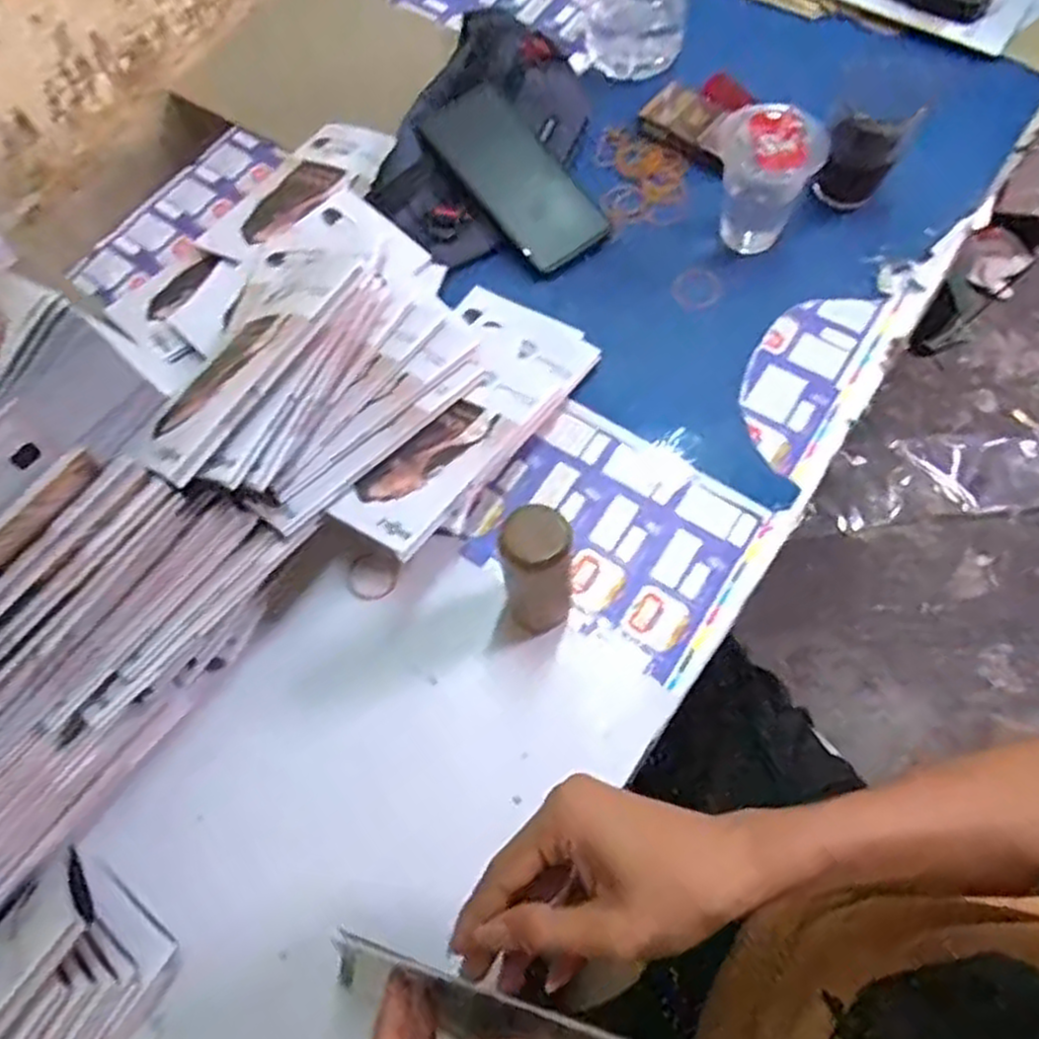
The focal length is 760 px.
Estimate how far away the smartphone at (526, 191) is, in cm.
61.7
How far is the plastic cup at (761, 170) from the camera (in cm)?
56.6
